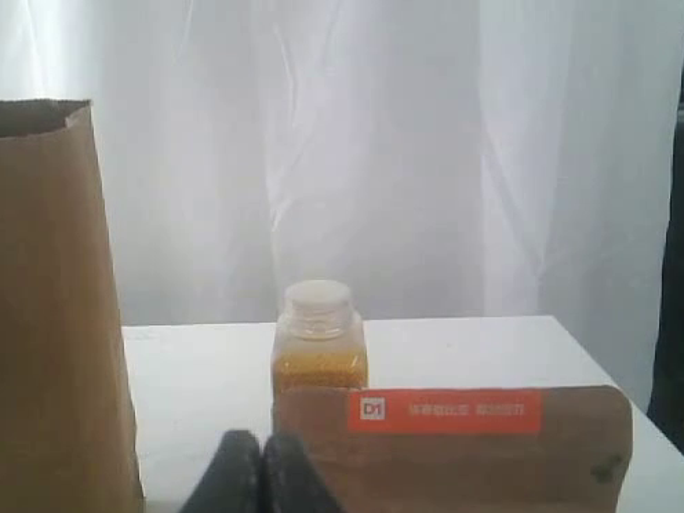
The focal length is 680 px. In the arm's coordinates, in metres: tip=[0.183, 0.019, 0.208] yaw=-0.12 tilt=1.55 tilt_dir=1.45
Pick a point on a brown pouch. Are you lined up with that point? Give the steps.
Brown pouch: at (466, 510)
Spot straight below the gripper: below the image
Offset right in the image ≈ 0.066 m
Offset up in the image ≈ 0.092 m
Image right, in the arm's axes = (cos(yaw), sin(yaw)) = (cos(-0.12), sin(-0.12)) = (0.993, -0.120)
Image up, in the arm's axes = (-sin(yaw), cos(yaw)) = (0.120, 0.993)
Move = offset right × image right + offset up × image up = 0.066 × (0.993, -0.120) + 0.092 × (0.120, 0.993) = (0.077, 0.083) m
New position = tip + move = (0.183, 0.019) + (0.077, 0.083) = (0.260, 0.102) m
Length of the move = √(0.077² + 0.083²) = 0.113 m
Lined up (within 0.02 m)? 0.113 ≥ 0.02, so no
